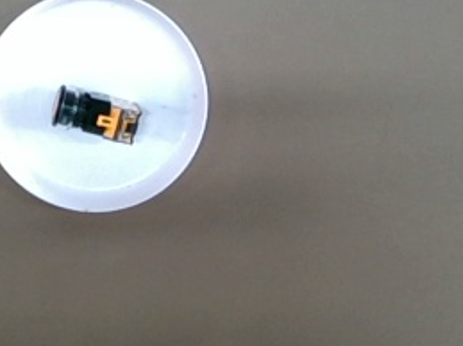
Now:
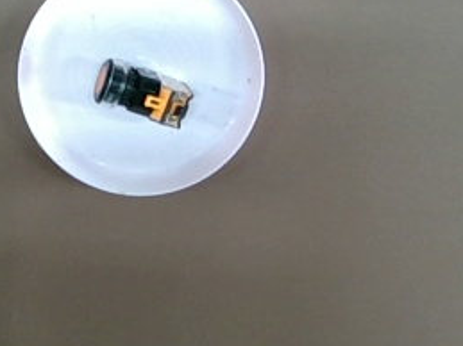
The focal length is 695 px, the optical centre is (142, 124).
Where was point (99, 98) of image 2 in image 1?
[54, 122]
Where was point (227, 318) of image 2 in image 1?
[200, 326]
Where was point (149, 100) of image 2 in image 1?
[100, 120]
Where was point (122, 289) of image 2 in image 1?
[97, 305]
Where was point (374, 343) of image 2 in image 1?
[345, 341]
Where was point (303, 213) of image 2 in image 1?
[260, 218]
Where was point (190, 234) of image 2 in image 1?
[156, 247]
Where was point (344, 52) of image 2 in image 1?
[281, 63]
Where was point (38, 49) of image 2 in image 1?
out of view
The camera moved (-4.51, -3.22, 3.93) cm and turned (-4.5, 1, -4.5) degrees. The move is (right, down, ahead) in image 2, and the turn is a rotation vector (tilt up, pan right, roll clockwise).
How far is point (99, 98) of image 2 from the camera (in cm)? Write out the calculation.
In image 1: (54, 122)
Lens distortion: small
Corrected for the turn = (54, 122) rotated by (4.5, -1, 4.5) degrees = (44, 60)
Shift in x = 44 - 99 = -55 px
Pixels from centre = 44 - 142 = -98 px
Depth = (focal length * move right - pixels from centre * move ahead) / shift = (695 * (-4.51) - (-98) * 3.93) / (-55) = (-3134.45 - (-385.14)) / (-55) = -2749.31 / (-55) = 50.0 cm
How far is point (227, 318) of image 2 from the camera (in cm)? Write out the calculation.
In image 1: (200, 326)
Lens distortion: small
Corrected for the turn = (200, 326) rotated by (4.5, -1, 4.5) degrees = (173, 271)
Shift in x = 173 - 227 = -54 px
Pixels from centre = 173 - 142 = 31 px
Depth = (focal length * move right - pixels from centre * move ahead) / shift = (695 * (-4.51) - 31 * 3.93) / (-54) = (-3134.45 - 121.83) / (-54) = -3256.28 / (-54) = 60.3 cm
